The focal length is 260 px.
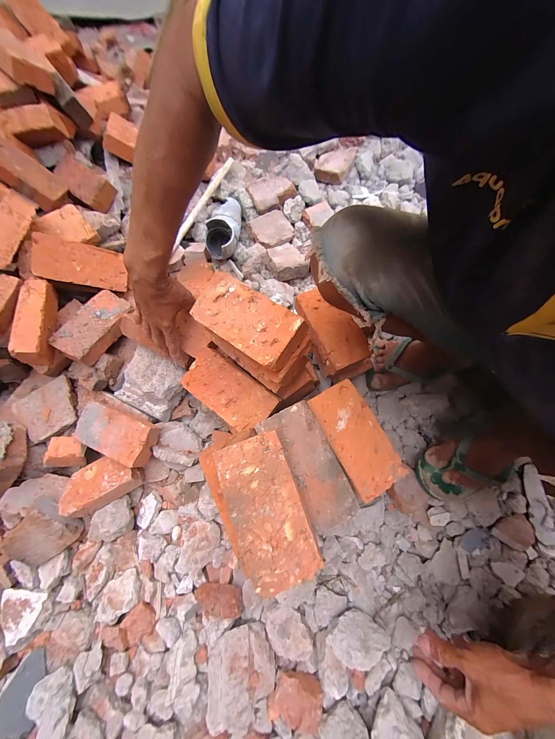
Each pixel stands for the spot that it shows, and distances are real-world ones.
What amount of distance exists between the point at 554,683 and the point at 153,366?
66.3 cm

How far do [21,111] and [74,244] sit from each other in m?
0.322

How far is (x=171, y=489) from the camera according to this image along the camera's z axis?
537 mm

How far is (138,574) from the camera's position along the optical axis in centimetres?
48.8

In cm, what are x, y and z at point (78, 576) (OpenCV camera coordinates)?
(-37.7, 39.1, 48.8)

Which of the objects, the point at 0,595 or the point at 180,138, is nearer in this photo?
the point at 180,138

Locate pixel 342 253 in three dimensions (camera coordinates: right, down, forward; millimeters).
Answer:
(68, -121, 269)

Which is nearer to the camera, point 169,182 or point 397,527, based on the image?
point 169,182

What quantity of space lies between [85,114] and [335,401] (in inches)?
36.42

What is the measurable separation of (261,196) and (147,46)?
1050 mm

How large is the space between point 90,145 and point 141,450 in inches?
32.53

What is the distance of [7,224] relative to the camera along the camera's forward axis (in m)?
0.455

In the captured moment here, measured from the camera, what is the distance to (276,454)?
29.5cm

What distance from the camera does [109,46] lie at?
1.059m

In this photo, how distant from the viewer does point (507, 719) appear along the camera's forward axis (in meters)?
0.260

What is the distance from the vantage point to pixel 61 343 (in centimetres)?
48.6

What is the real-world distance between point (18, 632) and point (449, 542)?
776 millimetres

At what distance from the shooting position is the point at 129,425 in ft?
1.585

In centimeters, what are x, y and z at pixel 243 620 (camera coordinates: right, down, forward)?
(-6.1, 45.3, 46.7)

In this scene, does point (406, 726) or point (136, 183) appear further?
point (406, 726)

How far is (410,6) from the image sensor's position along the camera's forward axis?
0.376ft

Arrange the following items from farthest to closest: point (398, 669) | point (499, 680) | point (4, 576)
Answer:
1. point (4, 576)
2. point (398, 669)
3. point (499, 680)

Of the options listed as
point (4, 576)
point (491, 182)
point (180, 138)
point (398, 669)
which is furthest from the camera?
point (4, 576)
